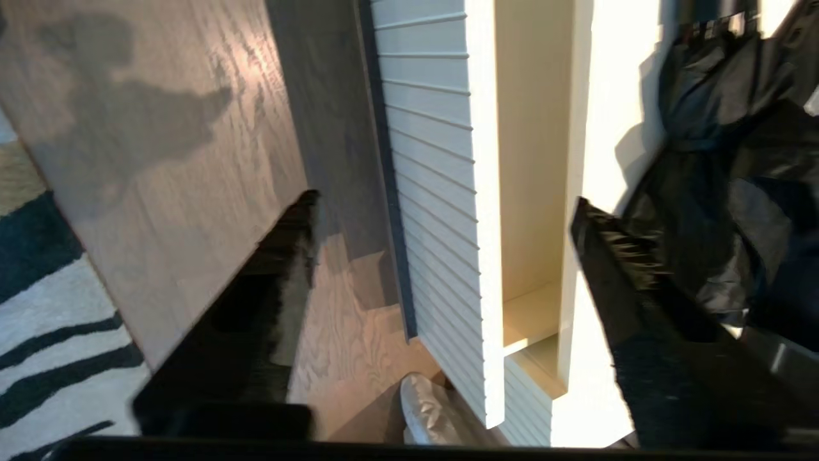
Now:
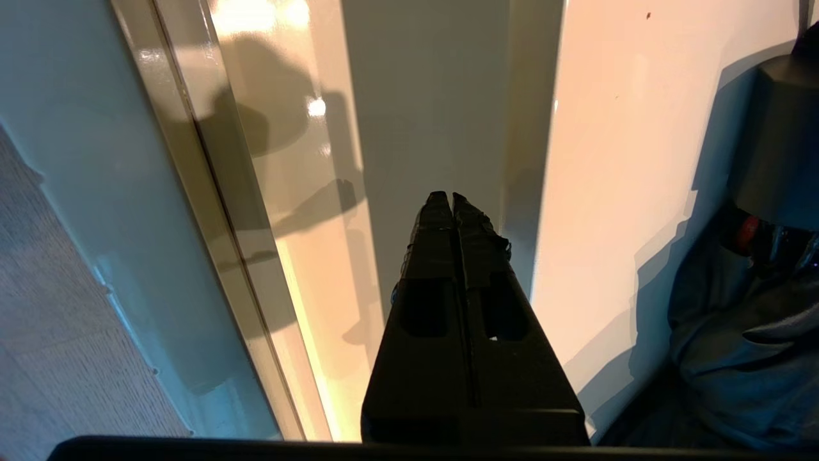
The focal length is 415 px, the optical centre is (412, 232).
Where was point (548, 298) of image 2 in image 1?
[597, 68]
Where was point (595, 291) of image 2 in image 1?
[618, 72]
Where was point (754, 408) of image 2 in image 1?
[698, 115]
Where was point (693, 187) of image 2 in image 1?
[660, 22]
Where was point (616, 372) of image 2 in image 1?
[633, 140]
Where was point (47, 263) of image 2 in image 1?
[207, 198]
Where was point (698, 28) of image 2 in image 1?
out of view
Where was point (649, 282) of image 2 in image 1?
[644, 76]
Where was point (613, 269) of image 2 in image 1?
[626, 60]
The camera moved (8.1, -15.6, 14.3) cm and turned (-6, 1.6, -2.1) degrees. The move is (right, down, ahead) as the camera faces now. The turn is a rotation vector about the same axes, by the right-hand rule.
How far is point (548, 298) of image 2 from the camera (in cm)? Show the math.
In image 1: (597, 68)
Lens distortion: small
Corrected for the turn = (597, 68) rotated by (6, -1.6, 2.1) degrees = (599, 25)
Parallax in y = 25 - 298 = -273 px
Pixels from centre = 25 - 232 = -207 px
Depth = (focal length × move down - pixels from centre × move ahead) / parallax = (415 × (-15.6) - (-207) × 14.3) / (-273) = (-6474 - (-2960.1)) / (-273) = -3513.9 / (-273) = 12.9 cm
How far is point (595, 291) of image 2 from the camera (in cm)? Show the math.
In image 1: (618, 72)
Lens distortion: small
Corrected for the turn = (618, 72) rotated by (6, -1.6, 2.1) degrees = (620, 30)
Parallax in y = 30 - 291 = -261 px
Pixels from centre = 30 - 232 = -202 px
Depth = (focal length × move down - pixels from centre × move ahead) / parallax = (415 × (-15.6) - (-202) × 14.3) / (-261) = (-6474 - (-2888.6)) / (-261) = -3585.4 / (-261) = 13.7 cm
